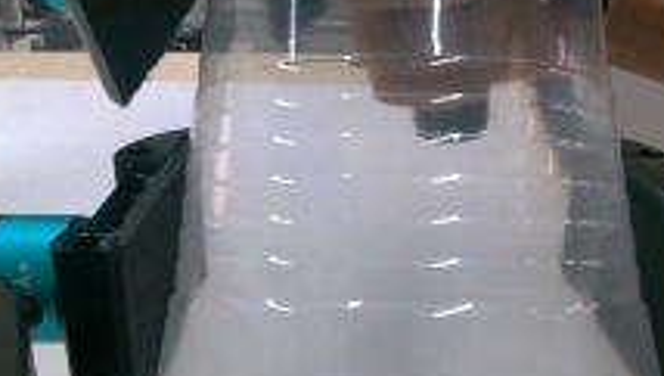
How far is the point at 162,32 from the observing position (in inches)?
4.98

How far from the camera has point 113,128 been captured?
46.9 centimetres

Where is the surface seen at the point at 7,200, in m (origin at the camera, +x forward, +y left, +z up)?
(0.385, 0.186, -0.007)

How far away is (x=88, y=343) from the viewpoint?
0.250 ft

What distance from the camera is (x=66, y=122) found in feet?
1.563

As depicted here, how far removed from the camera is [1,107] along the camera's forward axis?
0.500 m

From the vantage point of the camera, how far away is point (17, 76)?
0.562 metres

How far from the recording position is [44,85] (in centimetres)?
53.8

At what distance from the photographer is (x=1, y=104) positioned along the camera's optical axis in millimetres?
504

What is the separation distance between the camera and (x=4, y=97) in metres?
0.516
